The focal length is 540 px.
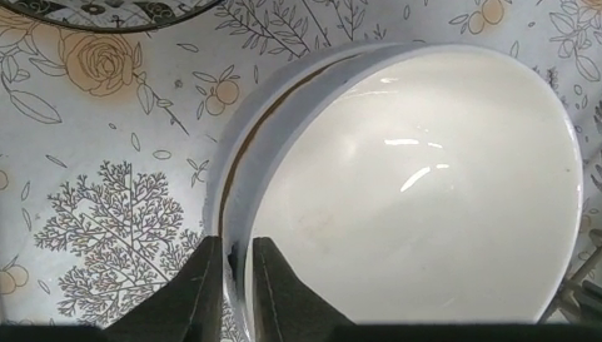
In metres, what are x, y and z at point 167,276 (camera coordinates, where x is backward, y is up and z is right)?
(-0.234, -0.047, -0.060)

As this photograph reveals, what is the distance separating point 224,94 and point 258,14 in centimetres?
3.5

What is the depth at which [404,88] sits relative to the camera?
0.182 metres

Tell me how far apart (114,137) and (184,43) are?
47 mm

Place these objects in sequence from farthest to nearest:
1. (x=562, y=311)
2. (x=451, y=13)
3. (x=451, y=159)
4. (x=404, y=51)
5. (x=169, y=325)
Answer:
(x=562, y=311) > (x=451, y=13) > (x=451, y=159) > (x=404, y=51) > (x=169, y=325)

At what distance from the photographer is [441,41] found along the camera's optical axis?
254 millimetres

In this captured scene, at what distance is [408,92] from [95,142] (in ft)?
0.395

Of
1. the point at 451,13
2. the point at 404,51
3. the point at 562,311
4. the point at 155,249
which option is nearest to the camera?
the point at 404,51

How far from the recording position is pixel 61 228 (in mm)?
212

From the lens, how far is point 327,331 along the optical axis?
0.269 ft

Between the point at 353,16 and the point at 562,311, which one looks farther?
the point at 562,311

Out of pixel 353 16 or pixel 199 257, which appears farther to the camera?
pixel 353 16

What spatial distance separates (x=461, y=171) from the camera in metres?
0.202

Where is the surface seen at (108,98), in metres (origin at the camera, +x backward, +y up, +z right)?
(-0.205, 0.029, -0.076)

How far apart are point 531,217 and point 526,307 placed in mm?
31

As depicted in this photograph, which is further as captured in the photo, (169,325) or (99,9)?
(99,9)

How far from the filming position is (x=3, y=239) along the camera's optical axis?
20.4 centimetres

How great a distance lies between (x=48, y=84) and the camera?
0.195 m

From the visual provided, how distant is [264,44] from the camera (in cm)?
22.2

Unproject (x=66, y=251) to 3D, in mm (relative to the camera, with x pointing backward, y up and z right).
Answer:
(-215, -33, -97)

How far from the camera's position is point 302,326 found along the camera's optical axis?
0.083 metres

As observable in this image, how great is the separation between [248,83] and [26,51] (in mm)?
87

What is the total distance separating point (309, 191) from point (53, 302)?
0.391ft
